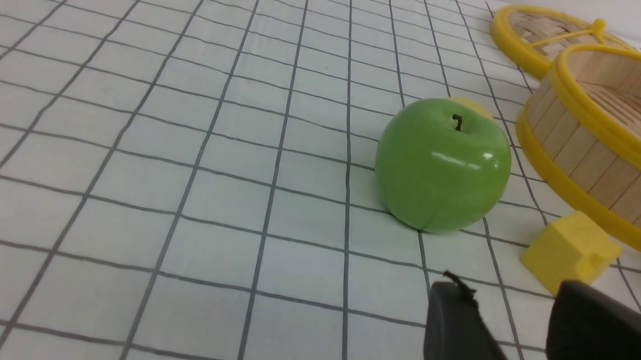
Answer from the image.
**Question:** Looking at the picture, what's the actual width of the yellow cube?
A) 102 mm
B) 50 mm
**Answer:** B

